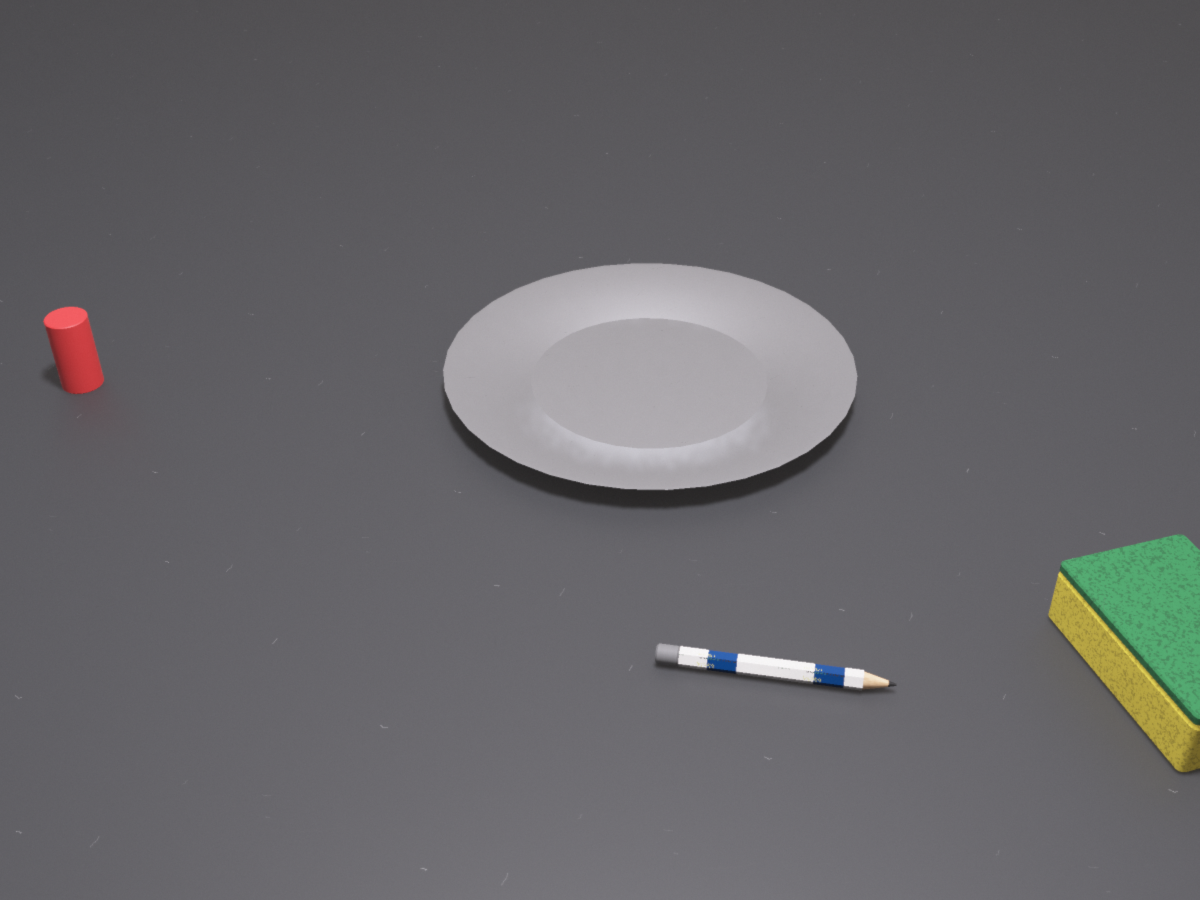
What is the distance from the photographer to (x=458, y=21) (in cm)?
146.0

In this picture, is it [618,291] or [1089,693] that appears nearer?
[1089,693]

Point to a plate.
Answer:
(650, 376)

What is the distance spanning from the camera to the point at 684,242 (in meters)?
1.06

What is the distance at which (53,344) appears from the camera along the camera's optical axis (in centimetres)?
88.4

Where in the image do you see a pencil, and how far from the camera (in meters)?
[768,668], 0.690 meters

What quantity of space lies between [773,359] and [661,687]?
30.1cm

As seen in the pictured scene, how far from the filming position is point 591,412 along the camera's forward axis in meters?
0.88

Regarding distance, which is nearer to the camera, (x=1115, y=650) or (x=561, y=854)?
(x=561, y=854)

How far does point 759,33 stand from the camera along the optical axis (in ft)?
4.67

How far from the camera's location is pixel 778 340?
933 millimetres

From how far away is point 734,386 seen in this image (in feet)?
2.95

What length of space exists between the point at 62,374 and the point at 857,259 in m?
0.56

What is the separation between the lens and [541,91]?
1306 mm

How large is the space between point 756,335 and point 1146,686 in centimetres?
37.5

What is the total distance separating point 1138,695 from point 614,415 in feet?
1.16

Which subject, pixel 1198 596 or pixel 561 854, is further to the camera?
pixel 1198 596

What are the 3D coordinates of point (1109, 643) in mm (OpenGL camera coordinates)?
(247, -94, -678)

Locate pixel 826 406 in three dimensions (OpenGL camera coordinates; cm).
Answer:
(14.0, 2.7, -86.2)
